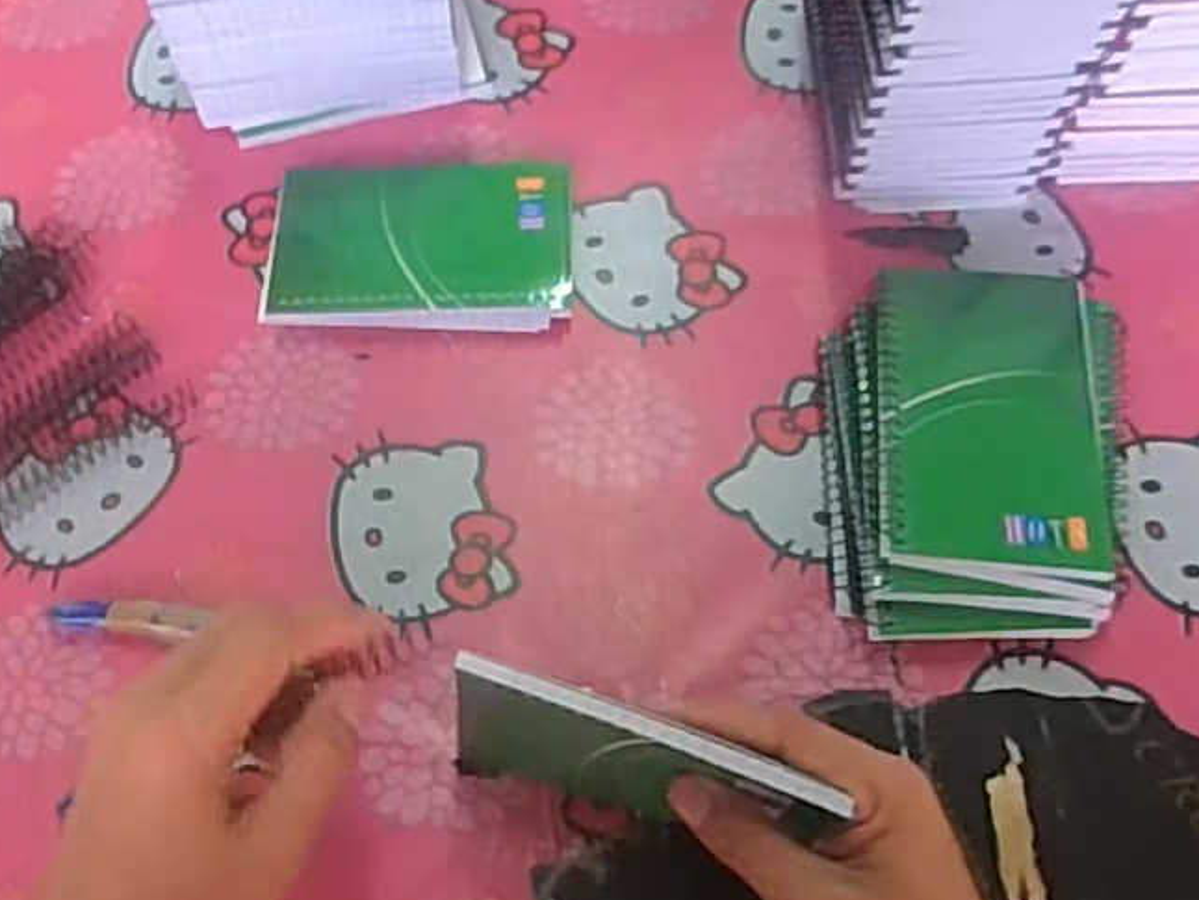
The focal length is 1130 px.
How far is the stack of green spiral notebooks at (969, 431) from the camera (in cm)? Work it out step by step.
Opposite edges: (967, 270), (967, 642)
True size ≈ 14.8 cm
Apparent size = 642 - 270 = 372 px
Distance from the camera = focal length × true size / apparent size = 1130 × 14.8 / 372 = 45.0 cm
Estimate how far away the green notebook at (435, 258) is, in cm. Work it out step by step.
Opposite edges: (268, 248), (573, 248)
True size ≈ 14.0 cm
Apparent size = 573 - 268 = 305 px
Distance from the camera = focal length × true size / apparent size = 1130 × 14.0 / 305 = 51.9 cm
